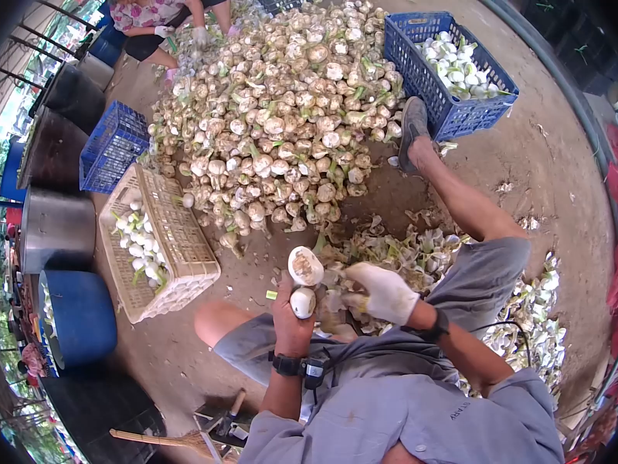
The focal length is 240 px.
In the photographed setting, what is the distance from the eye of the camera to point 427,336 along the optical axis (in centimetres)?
32.2

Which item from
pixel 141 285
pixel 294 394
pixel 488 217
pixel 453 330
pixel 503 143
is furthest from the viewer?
pixel 141 285

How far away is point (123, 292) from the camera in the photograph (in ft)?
2.212

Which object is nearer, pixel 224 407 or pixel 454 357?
pixel 454 357

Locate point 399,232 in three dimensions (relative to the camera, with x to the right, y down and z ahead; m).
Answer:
(0.289, 0.001, 0.723)

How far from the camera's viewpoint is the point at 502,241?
36.8cm

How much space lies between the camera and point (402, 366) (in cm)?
37.1

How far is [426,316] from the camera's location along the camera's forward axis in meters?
0.322

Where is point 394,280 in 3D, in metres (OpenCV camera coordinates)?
(0.136, 0.077, 0.356)

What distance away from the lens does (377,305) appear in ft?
1.146

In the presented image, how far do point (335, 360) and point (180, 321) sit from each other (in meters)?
0.775

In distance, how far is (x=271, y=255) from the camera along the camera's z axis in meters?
0.815

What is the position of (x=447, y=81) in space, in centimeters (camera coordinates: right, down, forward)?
(44.6, -48.9, 55.7)

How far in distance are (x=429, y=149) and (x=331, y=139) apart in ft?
0.980

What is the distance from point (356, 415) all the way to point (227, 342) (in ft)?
1.075

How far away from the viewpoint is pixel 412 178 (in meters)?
0.719

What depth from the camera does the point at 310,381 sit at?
0.358 meters

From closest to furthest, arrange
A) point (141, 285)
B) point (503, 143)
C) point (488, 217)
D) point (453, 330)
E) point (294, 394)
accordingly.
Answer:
point (453, 330) → point (294, 394) → point (488, 217) → point (503, 143) → point (141, 285)

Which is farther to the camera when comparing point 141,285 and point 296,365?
point 141,285

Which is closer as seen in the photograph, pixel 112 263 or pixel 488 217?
pixel 488 217

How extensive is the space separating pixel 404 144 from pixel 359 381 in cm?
66.4

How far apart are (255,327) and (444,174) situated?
613 millimetres

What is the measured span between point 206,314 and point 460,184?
2.231 ft
